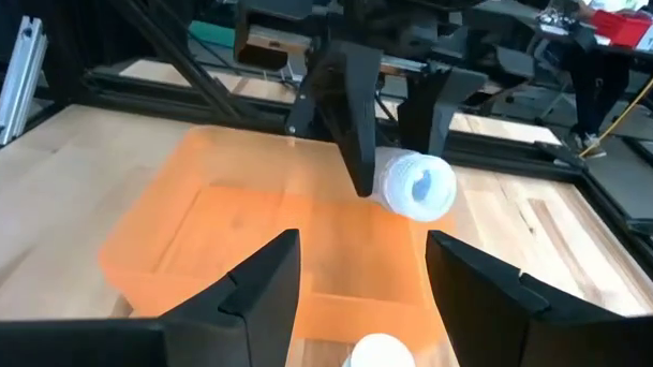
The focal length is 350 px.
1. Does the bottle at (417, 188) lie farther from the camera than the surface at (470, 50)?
no
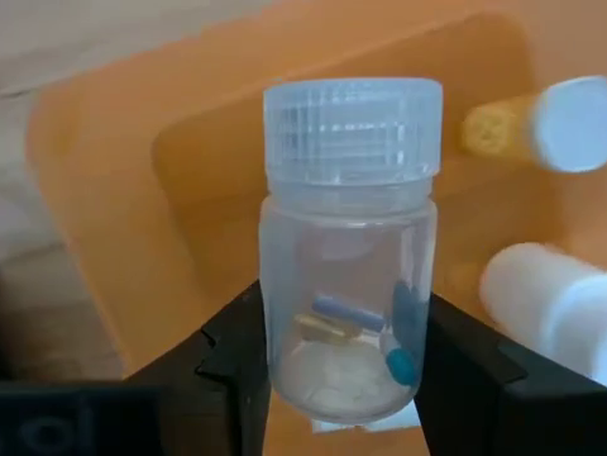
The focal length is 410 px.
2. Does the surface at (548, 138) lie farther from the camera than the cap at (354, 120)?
yes
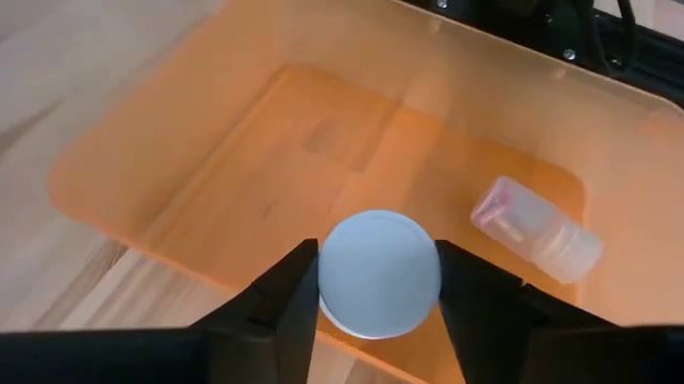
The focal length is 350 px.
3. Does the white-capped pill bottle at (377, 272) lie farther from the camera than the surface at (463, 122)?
no
